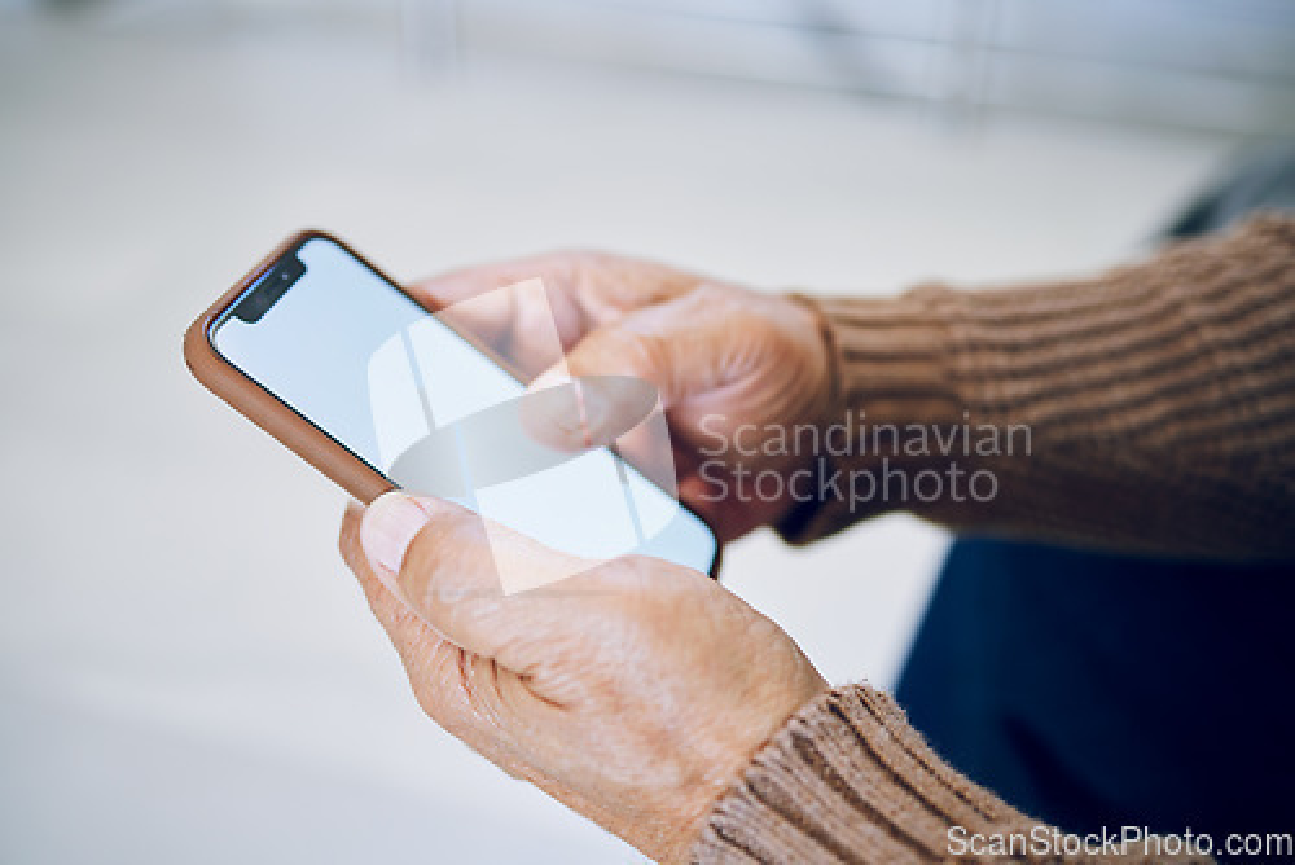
The brown phone case at (278, 407) length, in cm? Number only.
13.0
What does the ribbed sweater cuff at (881, 387) measure across, in cm? Number only.
8.3
